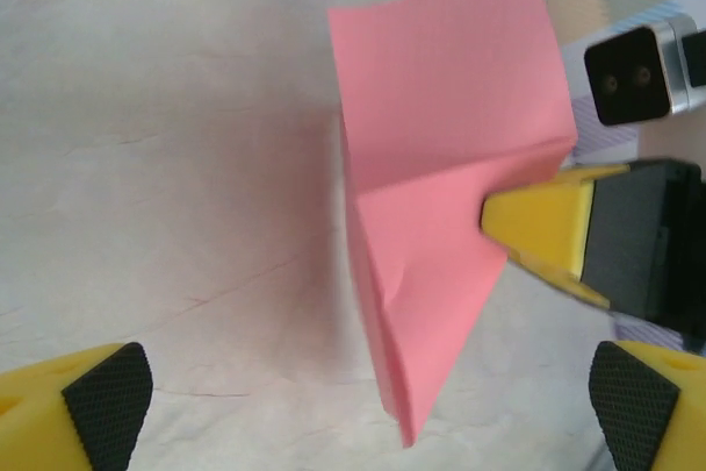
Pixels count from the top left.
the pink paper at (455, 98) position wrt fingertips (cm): right by 3.5, up by 2.7, forward by 11.0
